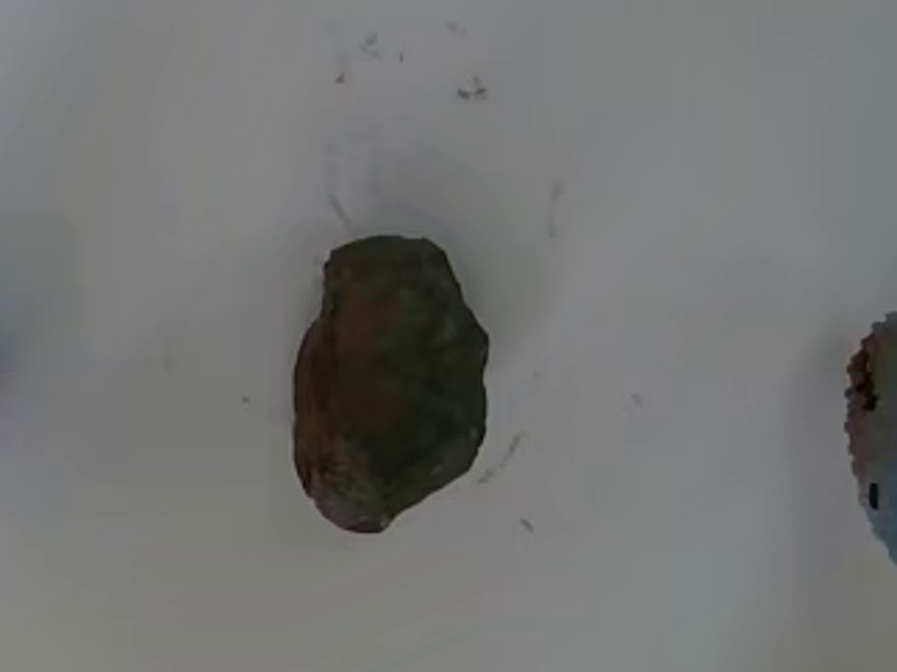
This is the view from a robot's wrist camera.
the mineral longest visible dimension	2.8 cm
